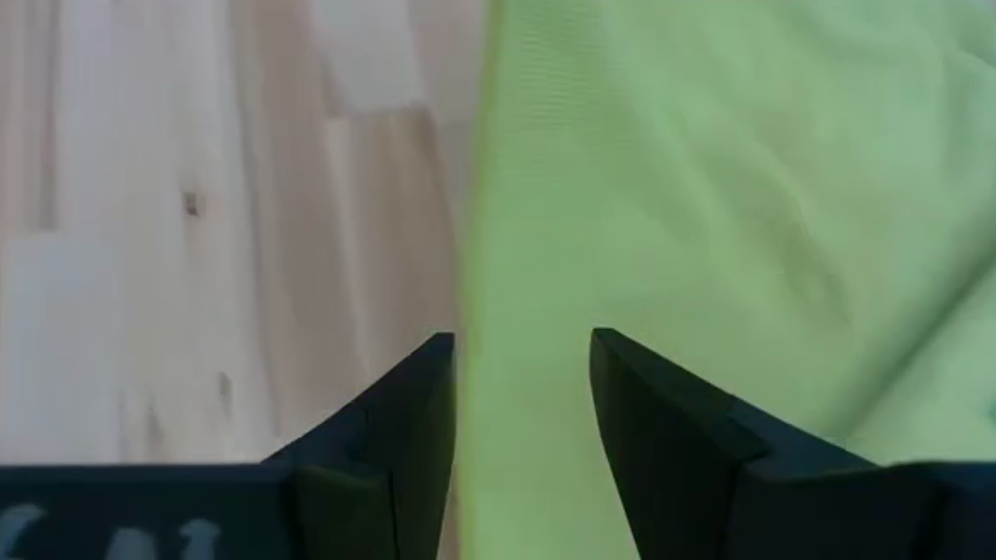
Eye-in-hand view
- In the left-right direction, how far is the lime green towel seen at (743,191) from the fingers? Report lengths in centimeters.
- Something like 10.2 centimeters to the right.
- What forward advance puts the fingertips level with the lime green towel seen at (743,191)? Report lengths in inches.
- About 4.9 inches, forward only.
